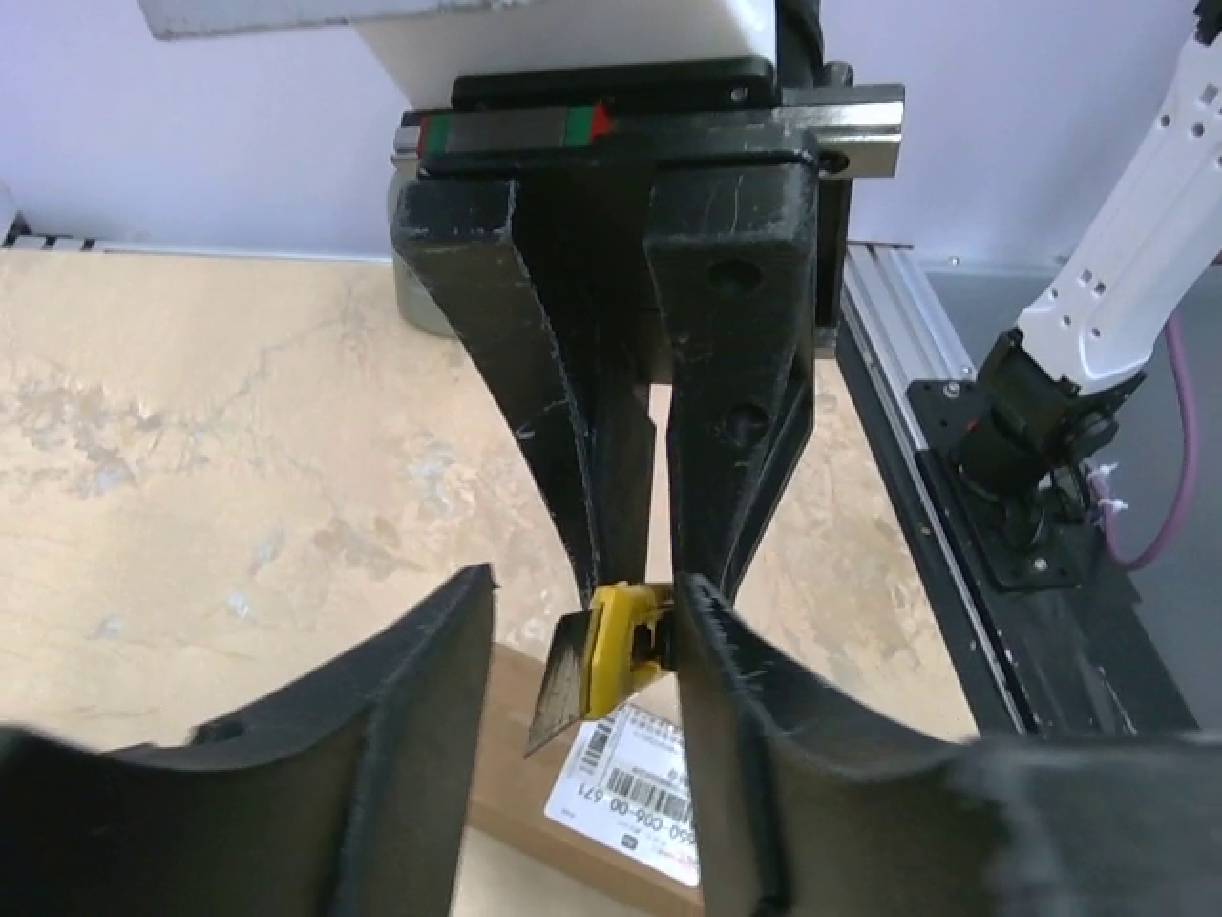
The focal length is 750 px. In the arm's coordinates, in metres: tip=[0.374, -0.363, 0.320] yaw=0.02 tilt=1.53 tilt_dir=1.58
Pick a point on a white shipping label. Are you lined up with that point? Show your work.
White shipping label: pixel (621, 793)
Going straight down, the gripper lands at: (548, 859)
Error right in the picture ≈ 0.033 m
Error up in the picture ≈ 0.025 m
Picture right, in the arm's axes = (cos(yaw), sin(yaw)) = (cos(0.02), sin(0.02)) = (1.000, 0.020)
Picture up, in the arm's axes = (-sin(yaw), cos(yaw)) = (-0.020, 1.000)
Move = error right · picture right + error up · picture up = 0.033 · (1.000, 0.020) + 0.025 · (-0.020, 1.000) = (0.033, 0.026) m
Target = tip + move = (0.374, -0.363) + (0.033, 0.026) = (0.407, -0.337) m
Length of the move = √(0.033² + 0.026²) = 0.042 m
Lined up (within 0.02 m)? 0.042 ≥ 0.02, so no
